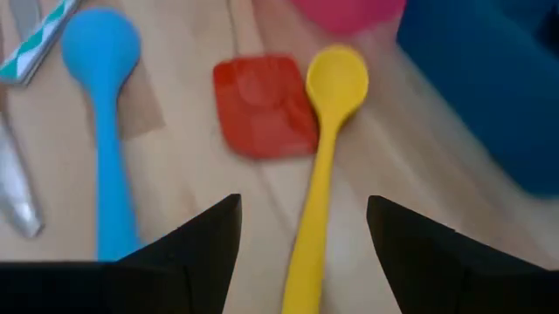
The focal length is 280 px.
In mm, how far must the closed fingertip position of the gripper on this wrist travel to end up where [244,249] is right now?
62

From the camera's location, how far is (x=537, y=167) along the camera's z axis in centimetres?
16.6

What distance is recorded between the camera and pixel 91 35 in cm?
21.5

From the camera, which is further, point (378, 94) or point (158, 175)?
point (378, 94)

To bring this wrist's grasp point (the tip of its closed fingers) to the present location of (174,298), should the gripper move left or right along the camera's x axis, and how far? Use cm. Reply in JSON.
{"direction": "left", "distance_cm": 3.1}

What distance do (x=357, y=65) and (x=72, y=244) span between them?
0.21m

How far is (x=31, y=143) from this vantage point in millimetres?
178

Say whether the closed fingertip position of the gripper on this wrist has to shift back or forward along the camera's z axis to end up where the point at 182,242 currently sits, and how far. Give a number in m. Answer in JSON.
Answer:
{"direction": "back", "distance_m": 0.043}

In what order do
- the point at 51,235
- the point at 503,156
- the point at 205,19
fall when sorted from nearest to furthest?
the point at 51,235
the point at 503,156
the point at 205,19

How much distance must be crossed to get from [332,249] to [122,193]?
11.9cm

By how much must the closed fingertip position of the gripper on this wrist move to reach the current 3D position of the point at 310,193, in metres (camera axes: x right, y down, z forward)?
(0.006, 0.002, 0.054)

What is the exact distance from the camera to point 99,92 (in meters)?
0.19

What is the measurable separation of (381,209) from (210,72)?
0.557 ft

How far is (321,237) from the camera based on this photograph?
15.1cm

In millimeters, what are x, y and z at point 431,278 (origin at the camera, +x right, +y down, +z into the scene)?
(37, 30, 69)

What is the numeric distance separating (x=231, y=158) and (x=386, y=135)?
10.6 centimetres

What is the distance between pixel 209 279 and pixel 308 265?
3.29 inches

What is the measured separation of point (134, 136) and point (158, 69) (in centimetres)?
6.1

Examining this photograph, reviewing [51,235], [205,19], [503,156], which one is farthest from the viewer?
[205,19]

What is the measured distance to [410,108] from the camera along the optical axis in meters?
0.21

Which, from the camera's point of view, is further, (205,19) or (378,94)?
(205,19)

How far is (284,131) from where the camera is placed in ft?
0.59

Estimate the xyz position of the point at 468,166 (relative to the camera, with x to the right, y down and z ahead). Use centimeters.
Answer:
(12.4, 0.5, 18.6)

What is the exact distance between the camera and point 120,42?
0.22 metres

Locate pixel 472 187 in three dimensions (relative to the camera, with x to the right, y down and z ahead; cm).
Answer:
(12.1, 1.9, 17.8)

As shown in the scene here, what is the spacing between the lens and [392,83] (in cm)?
21.9

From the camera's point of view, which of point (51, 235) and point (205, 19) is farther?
point (205, 19)
